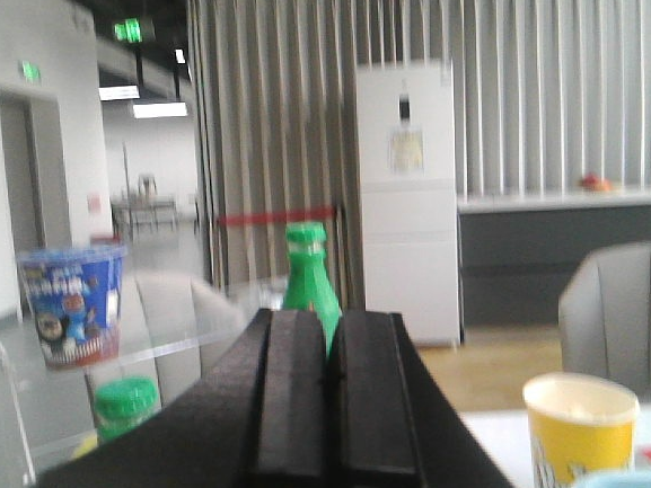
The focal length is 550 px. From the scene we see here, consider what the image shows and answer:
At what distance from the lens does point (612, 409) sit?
0.629 meters

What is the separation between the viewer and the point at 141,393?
40.8 centimetres

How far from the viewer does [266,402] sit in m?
0.085

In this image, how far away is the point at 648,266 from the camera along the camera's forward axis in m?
1.700

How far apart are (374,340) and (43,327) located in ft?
1.597

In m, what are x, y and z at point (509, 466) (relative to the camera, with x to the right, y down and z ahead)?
(0.269, 0.325, 0.826)

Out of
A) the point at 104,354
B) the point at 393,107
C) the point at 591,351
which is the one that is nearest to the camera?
the point at 104,354

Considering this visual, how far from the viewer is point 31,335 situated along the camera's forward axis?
0.514 metres

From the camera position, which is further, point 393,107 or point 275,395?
point 393,107

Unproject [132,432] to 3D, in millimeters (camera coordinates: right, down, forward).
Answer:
(-25, 24, 73)

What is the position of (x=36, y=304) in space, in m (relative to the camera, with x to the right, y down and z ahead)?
(-0.255, 0.054, 0.498)

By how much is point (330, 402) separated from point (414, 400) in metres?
0.014

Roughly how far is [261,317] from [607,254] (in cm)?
185.1

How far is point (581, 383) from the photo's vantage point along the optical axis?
68.2cm

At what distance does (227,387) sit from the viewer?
8.4cm

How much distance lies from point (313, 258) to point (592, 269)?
4.637 feet

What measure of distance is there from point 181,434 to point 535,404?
635mm

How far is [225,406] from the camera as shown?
0.262 feet

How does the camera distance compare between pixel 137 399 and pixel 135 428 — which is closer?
pixel 135 428

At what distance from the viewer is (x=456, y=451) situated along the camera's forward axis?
0.244 feet

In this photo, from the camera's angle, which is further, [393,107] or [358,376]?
[393,107]

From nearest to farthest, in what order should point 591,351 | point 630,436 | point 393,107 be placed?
point 630,436, point 591,351, point 393,107
